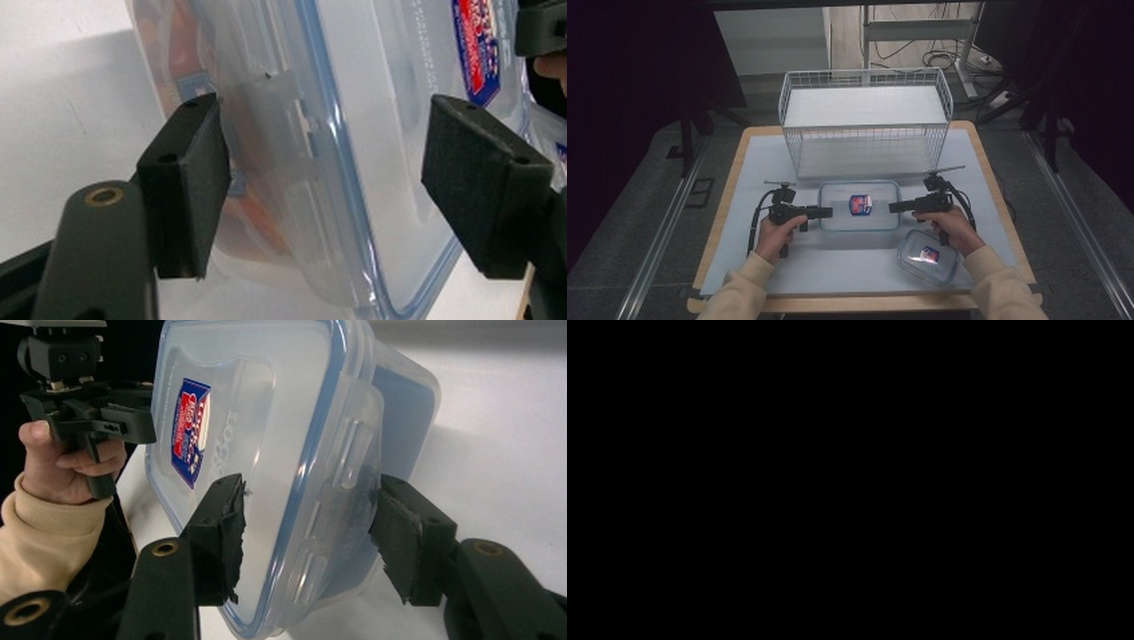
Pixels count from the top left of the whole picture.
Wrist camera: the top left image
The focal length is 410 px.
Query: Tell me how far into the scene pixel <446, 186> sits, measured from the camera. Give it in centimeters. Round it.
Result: I'd estimate 10 cm.
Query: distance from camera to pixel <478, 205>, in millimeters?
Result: The depth is 82 mm.
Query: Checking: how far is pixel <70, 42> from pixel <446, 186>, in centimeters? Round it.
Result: Somewhere around 12 cm.
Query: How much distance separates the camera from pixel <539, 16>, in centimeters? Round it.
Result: Roughly 19 cm.
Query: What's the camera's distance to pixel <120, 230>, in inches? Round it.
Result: Estimated at 3 in.
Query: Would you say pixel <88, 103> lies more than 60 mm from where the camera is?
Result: Yes.
